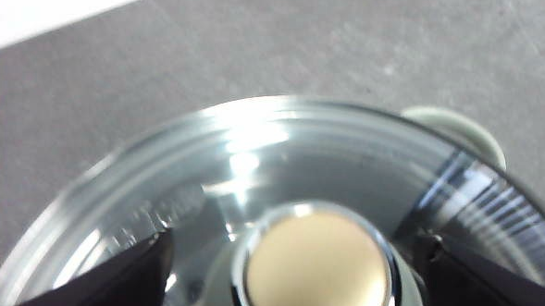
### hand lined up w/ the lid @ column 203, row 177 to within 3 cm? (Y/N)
N

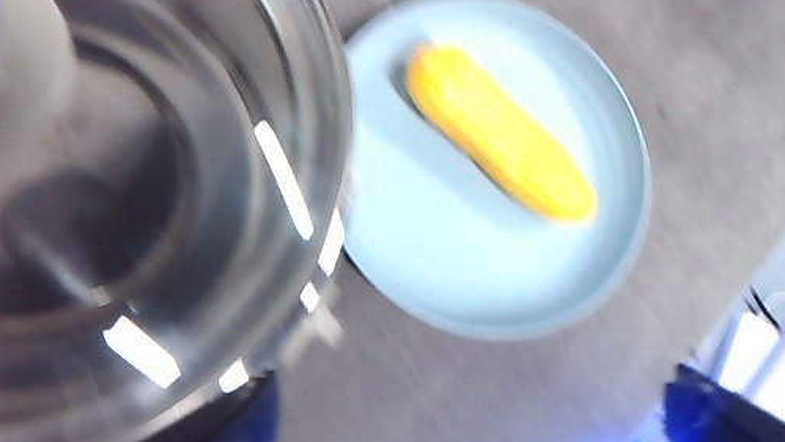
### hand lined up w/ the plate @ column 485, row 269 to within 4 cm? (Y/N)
N

